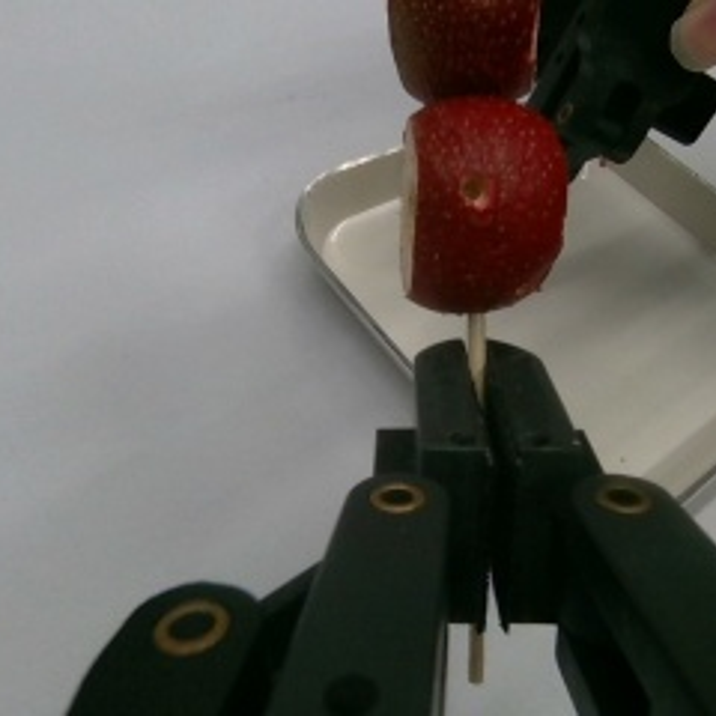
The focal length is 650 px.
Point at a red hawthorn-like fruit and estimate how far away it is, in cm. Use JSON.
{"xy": [487, 165], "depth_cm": 8.3}
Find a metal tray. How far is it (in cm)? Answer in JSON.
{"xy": [687, 326], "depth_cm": 22.4}
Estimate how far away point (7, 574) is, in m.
0.151
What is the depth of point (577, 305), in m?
0.222
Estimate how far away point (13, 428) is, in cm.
17.2
